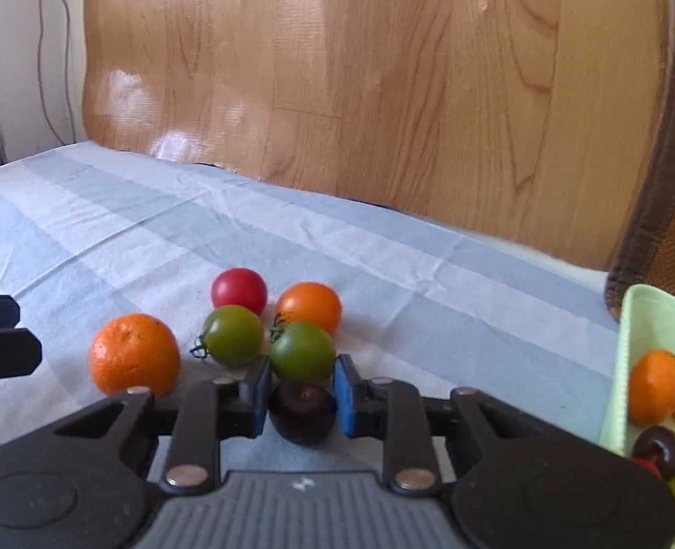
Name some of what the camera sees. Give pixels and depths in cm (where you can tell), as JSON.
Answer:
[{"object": "mandarin", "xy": [133, 353], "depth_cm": 13.5}, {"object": "red tomato", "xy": [239, 290], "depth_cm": 18.7}, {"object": "light green tray", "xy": [642, 334]}, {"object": "orange tomato", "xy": [309, 305], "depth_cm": 18.4}, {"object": "dark purple tomato", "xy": [302, 413], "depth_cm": 11.9}]

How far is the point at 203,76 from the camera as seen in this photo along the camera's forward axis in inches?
15.52

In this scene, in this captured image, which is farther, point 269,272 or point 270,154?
point 270,154

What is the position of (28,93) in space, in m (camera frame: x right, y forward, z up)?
(-0.561, 0.487, 0.339)

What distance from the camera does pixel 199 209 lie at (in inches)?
12.34

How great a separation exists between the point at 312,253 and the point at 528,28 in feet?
0.802

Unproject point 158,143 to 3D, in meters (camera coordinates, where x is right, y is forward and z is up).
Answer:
(-0.232, 0.450, 0.173)

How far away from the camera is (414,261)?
0.279 metres

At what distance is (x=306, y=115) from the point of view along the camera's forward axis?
357 mm

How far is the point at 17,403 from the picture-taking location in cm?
12.9

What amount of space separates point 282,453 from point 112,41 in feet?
1.994

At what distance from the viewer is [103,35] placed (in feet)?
1.441

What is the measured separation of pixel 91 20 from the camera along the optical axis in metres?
0.434

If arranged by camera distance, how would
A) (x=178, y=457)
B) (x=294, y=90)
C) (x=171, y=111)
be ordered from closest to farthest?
(x=178, y=457), (x=294, y=90), (x=171, y=111)

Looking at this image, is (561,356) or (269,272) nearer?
(561,356)

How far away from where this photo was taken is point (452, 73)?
0.908ft

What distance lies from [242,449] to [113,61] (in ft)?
1.939

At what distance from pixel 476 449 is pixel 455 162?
0.292m
